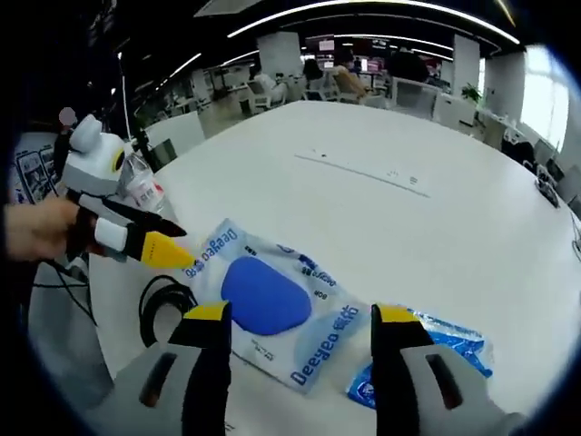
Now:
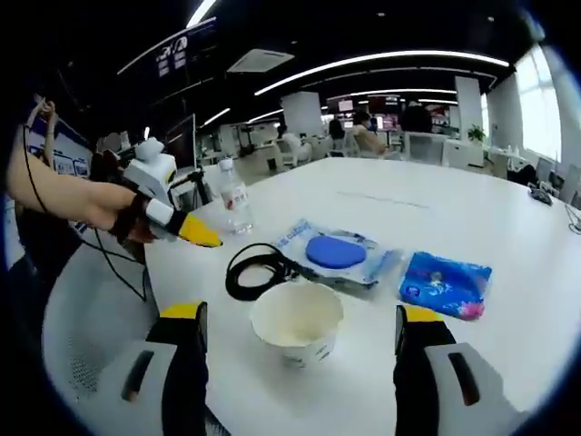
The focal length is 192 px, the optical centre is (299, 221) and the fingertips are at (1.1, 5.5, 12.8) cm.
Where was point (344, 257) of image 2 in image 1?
[274, 311]
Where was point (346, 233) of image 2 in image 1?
[287, 253]
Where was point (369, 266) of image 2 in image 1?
[313, 337]
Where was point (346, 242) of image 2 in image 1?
[282, 276]
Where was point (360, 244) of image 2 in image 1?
[304, 283]
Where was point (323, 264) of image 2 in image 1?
[240, 322]
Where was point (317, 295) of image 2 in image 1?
out of view
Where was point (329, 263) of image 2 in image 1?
[248, 322]
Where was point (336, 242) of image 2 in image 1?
[267, 272]
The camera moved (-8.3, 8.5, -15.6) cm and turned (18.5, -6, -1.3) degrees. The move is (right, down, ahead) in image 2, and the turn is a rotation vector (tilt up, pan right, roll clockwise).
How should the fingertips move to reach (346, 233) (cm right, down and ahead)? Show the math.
Match in image 1: (287, 253)
Lens distortion: small
Without the rotation = (287, 253) rotated by (-18.5, 6, 1.3) degrees = (306, 323)
Disparity in y = 323 - 233 = 90 px
Pixels from centre = 323 - 221 = 102 px
Depth = (focal length * move down - pixels from centre * move ahead) / disparity = (192 * 8.5 - 102 * (-15.6)) / 90 = (1632 - (-1591.2)) / 90 = 3223.2 / 90 = 35.8 cm
Right of the camera ≈ 8.9 cm
Down from the camera ≈ 2.4 cm
Offset = (right, down, depth) - fingertips = (8.9, 2.4, 35.8) - (1.1, 5.5, 12.8) = (7.8, -3.1, 23.0) cm
Would the fingertips close on that exact spot? no
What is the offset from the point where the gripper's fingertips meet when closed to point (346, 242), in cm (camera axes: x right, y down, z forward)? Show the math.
Match in image 1: (282, 276)
Lens distortion: small
Without the rotation = (282, 276) rotated by (-18.5, 6, 1.3) degrees = (299, 352)
Disparity in y = 352 - 242 = 110 px
Pixels from centre = 352 - 221 = 131 px
Depth = (focal length * move down - pixels from centre * move ahead) / disparity = (192 * 8.5 - 131 * (-15.6)) / 110 = (1632 - (-2043.6)) / 110 = 3675.6 / 110 = 33.4 cm
Right of the camera ≈ 8.4 cm
Down from the camera ≈ 3.9 cm
Offset = (right, down, depth) - fingertips = (8.4, 3.9, 33.4) - (1.1, 5.5, 12.8) = (7.3, -1.6, 20.6) cm
Would the fingertips close on that exact spot? no
